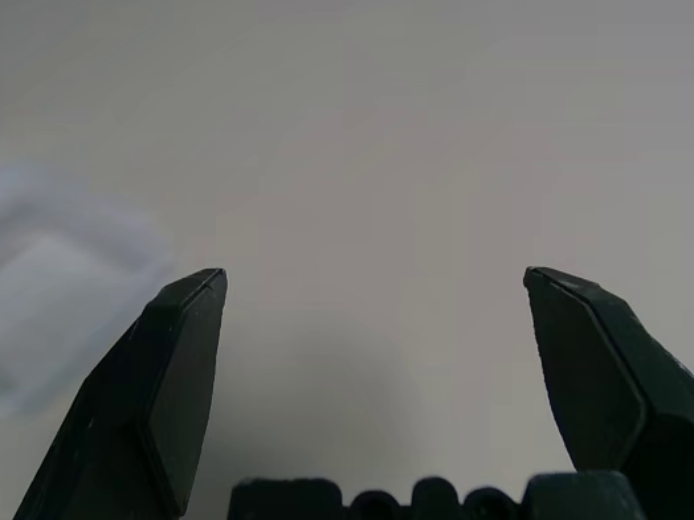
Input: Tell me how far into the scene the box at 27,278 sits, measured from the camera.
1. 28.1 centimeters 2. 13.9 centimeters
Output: 1.
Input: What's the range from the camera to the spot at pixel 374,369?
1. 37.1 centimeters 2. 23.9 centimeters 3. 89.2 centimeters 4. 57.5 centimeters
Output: 2.
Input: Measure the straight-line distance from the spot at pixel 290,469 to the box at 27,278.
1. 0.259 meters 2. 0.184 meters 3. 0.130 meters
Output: 2.
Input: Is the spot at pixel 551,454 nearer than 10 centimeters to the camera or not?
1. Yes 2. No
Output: 2.
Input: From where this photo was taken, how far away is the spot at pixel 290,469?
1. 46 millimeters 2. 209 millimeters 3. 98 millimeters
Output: 2.
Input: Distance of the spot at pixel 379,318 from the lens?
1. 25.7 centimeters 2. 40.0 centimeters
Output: 1.
